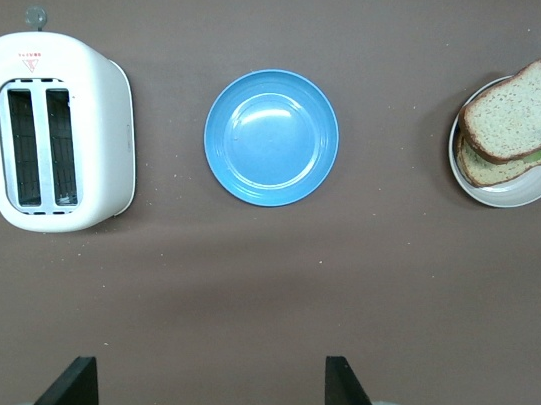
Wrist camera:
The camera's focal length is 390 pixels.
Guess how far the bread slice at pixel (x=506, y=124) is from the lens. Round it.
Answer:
roughly 54 cm
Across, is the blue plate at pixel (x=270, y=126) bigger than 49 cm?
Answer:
no
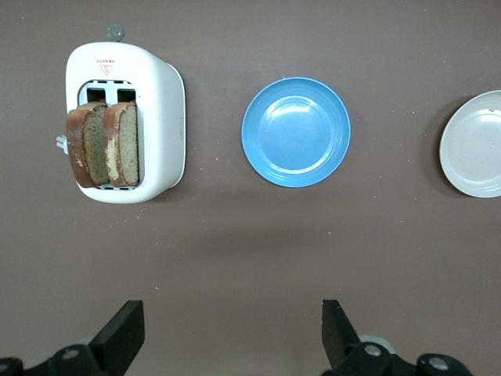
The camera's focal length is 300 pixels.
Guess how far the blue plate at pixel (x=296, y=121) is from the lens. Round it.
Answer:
roughly 56 cm
